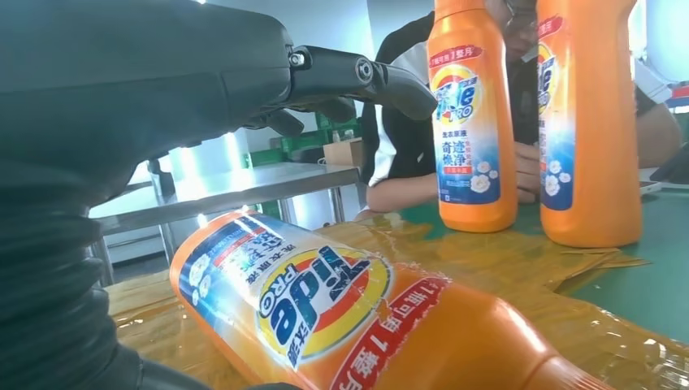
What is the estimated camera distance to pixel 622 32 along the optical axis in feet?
0.89
